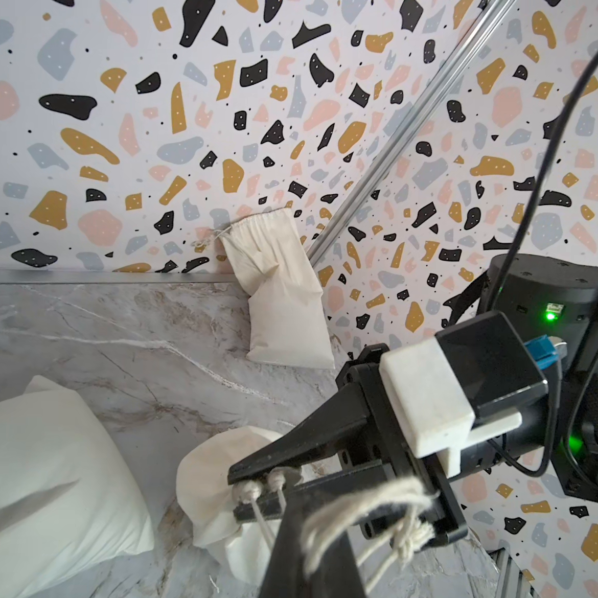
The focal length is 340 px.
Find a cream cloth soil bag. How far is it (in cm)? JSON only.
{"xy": [274, 271], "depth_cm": 65.6}
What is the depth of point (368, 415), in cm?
17.7
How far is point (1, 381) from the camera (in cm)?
34.4
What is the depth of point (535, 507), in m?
0.667
